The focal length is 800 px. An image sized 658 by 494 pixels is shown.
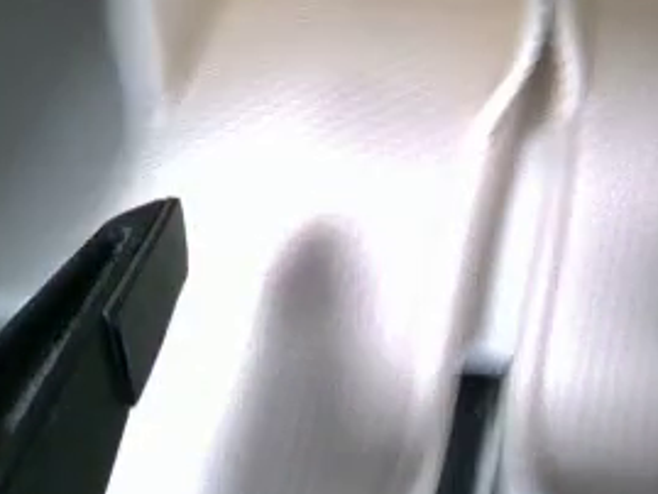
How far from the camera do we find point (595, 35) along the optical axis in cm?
17.2

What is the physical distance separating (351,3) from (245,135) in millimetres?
41

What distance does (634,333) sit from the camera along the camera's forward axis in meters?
0.137

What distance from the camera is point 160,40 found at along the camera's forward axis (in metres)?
0.184

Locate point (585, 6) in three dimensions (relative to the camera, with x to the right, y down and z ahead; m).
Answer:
(0.057, -0.053, 0.173)

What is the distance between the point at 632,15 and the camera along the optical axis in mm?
172

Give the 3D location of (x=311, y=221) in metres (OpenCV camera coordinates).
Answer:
(-0.003, -0.005, 0.161)

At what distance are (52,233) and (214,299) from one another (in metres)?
0.047

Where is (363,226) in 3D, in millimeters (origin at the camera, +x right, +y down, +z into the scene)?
(7, -4, 159)

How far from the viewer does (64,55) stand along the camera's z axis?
0.211 m

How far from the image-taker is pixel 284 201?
164mm

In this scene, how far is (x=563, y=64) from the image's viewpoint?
16.9cm

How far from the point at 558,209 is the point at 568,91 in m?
0.029

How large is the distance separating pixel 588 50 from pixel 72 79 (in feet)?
0.404

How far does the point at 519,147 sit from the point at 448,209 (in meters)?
0.021

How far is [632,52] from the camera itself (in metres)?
0.168

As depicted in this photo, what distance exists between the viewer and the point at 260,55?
184mm

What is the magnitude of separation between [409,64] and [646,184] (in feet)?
0.191
